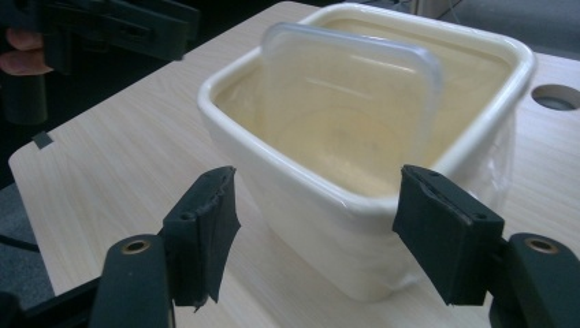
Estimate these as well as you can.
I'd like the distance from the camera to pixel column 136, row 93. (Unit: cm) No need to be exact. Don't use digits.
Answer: fifty-one centimetres
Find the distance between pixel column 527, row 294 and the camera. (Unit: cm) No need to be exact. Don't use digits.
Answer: five centimetres
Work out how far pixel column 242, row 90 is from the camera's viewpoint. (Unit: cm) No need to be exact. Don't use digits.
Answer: twenty-two centimetres
